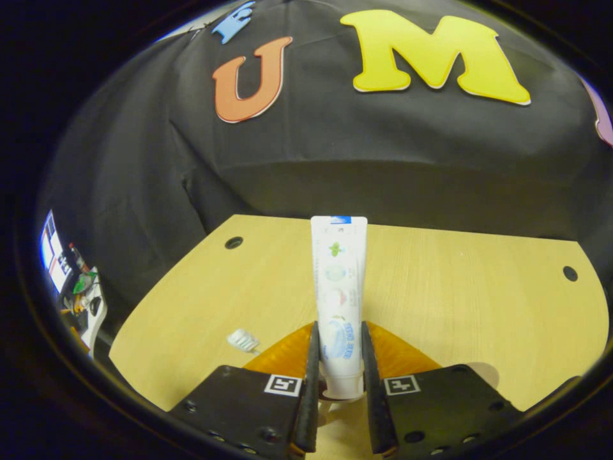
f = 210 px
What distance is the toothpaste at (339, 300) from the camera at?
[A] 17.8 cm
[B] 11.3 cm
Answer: [B] 11.3 cm
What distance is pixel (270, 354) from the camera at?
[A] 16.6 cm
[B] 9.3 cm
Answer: [B] 9.3 cm
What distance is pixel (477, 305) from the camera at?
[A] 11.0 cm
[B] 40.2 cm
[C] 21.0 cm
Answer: [C] 21.0 cm
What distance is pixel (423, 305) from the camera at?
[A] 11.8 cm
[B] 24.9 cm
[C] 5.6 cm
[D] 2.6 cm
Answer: [B] 24.9 cm
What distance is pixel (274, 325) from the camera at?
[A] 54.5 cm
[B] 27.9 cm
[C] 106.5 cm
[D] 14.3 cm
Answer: [B] 27.9 cm
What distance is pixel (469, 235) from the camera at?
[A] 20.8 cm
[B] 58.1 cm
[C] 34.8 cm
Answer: [C] 34.8 cm
